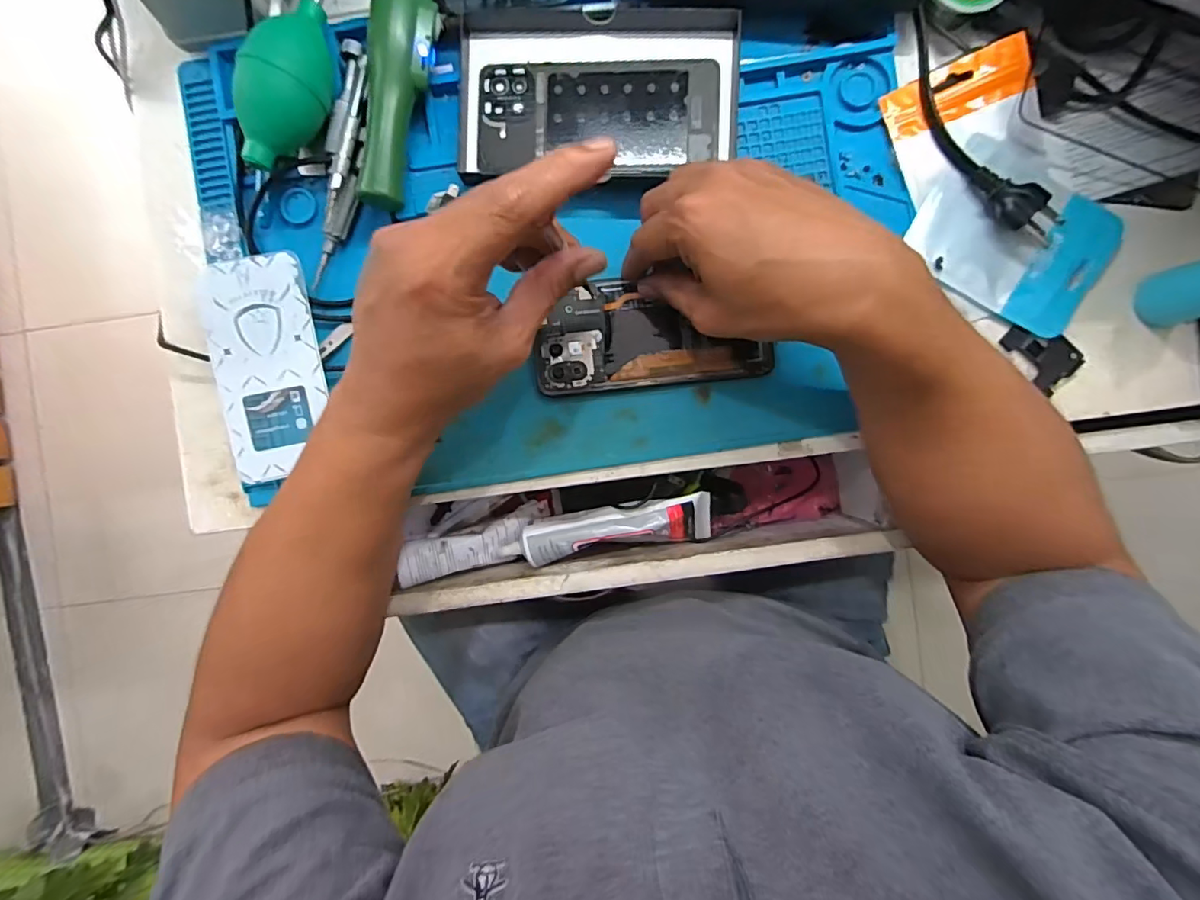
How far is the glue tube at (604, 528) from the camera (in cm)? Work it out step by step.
Edge pixels: (521, 546), (711, 514)
True span ~ 14.7 cm
Apparent span = sqrt((711 - 521)**2 + (546 - 514)**2) = 193 px
Focal length ~ 520 px
Distance = focal length * true span / apparent span = 520 * 14.7 / 193 = 39.6 cm
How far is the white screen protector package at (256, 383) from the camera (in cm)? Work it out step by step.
Edge pixels: (235, 259), (284, 478)
True span ~ 15.4 cm
Apparent span = sqrt((284 - 235)**2 + (478 - 259)**2) = 224 px
Distance = focal length * true span / apparent span = 520 * 15.4 / 224 = 35.8 cm
